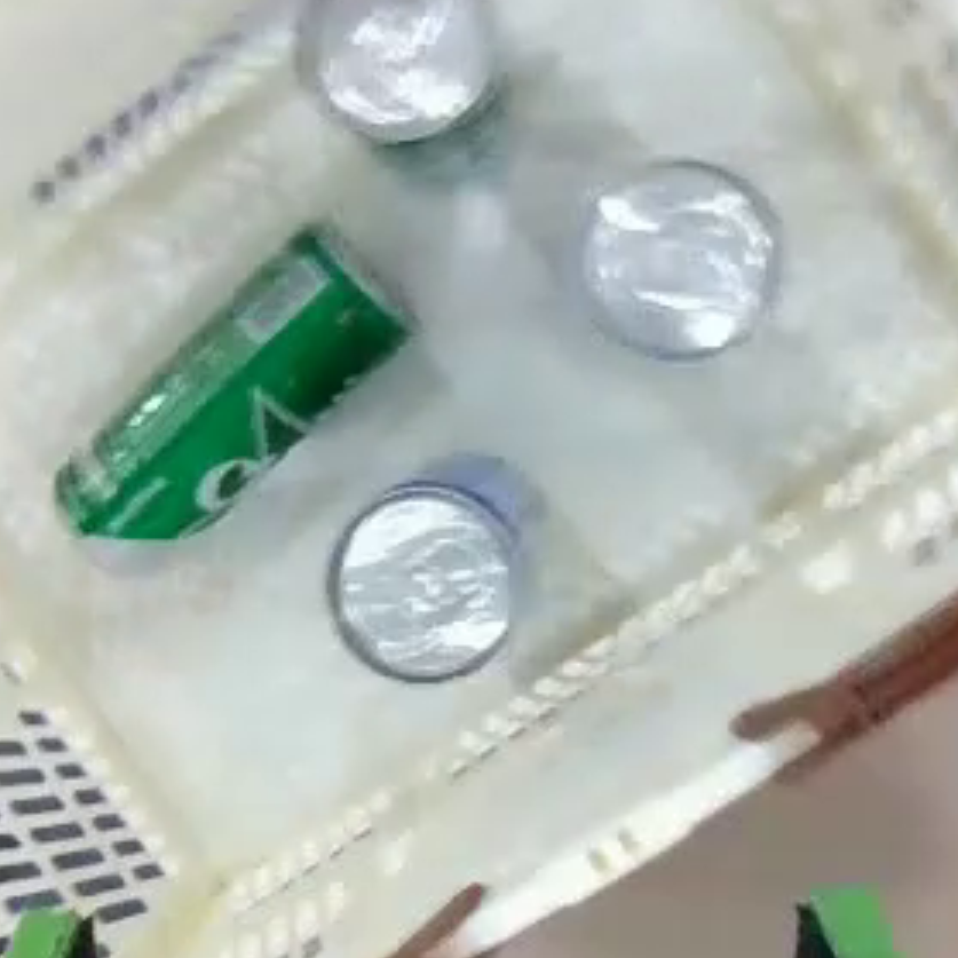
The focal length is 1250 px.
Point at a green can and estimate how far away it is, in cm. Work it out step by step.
Location: (235, 389)
Opposite edges: (90, 534), (359, 279)
Apparent size = √((359 − 90)² + (534 − 279)²) = 371 px
Real size ≈ 12.3 cm
Depth = focal length × real size ÷ apparent size = 1250 × 12.3 ÷ 371 = 41.4 cm
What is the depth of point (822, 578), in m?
0.325
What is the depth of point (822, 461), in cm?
42.0
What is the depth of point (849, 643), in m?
0.250
